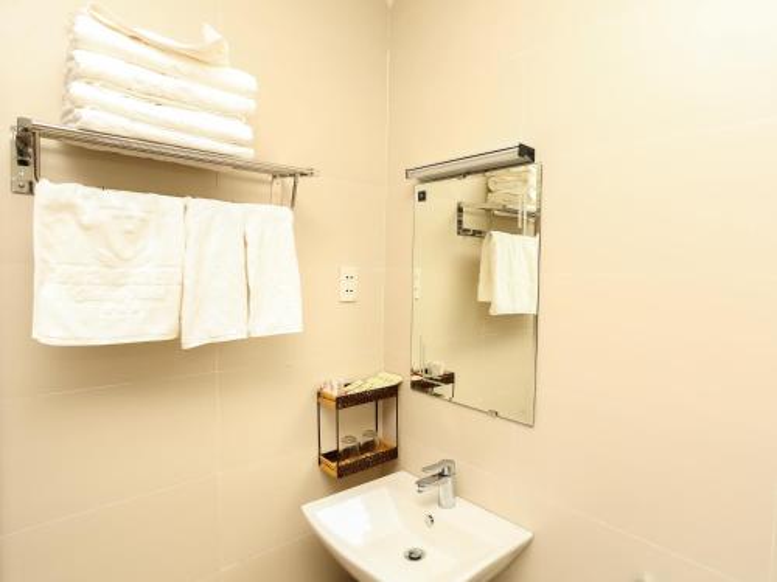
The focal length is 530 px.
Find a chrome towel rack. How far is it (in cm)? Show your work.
Position in the image: (123, 145)
Endpoints: (11, 145), (313, 169)
Apparent size = √((313 − 11)² + (169 − 145)²) = 303 px
Real size ≈ 55.0 cm
Depth = focal length × real size / apparent size = 530 × 55.0 / 303 = 96.2 cm
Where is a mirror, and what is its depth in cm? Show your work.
Position in the image: (479, 289)
Endpoints: (476, 407), (479, 174)
Apparent size = √((479 − 476)² + (407 − 174)²) = 233 px
Real size ≈ 57.0 cm
Depth = focal length × real size / apparent size = 530 × 57.0 / 233 = 129.7 cm
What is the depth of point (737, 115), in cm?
86.6
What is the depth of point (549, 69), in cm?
111.5
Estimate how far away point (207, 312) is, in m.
1.073
